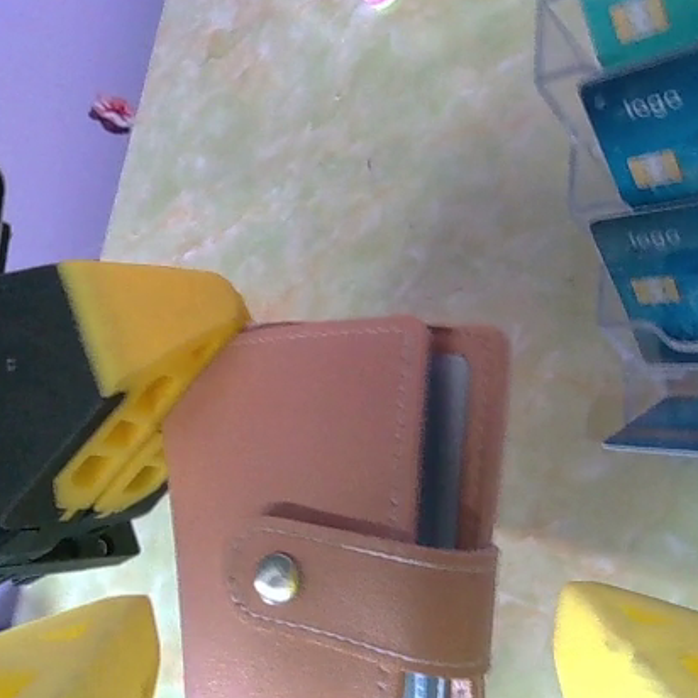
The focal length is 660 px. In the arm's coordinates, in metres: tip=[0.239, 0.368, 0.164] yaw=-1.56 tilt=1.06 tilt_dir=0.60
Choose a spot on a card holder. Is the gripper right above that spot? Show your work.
Card holder: at (312, 597)
Where the gripper would land: (480, 617)
Gap right in the image ≈ -0.030 m
Gap up in the image ≈ 0.004 m
Image right, in the arm's axes = (cos(yaw), sin(yaw)) = (cos(-1.56), sin(-1.56)) = (0.011, -1.000)
Image up, in the arm's axes = (-sin(yaw), cos(yaw)) = (1.000, 0.011)
Move = gap right × image right + gap up × image up = -0.030 × (0.011, -1.000) + 0.004 × (1.000, 0.011) = (0.004, 0.030) m
New position = tip + move = (0.239, 0.368) + (0.004, 0.030) = (0.243, 0.398) m
Distance to move = √(0.004² + 0.030²) = 0.030 m
Lined up (within 0.02 m)? 0.030 ≥ 0.02, so no
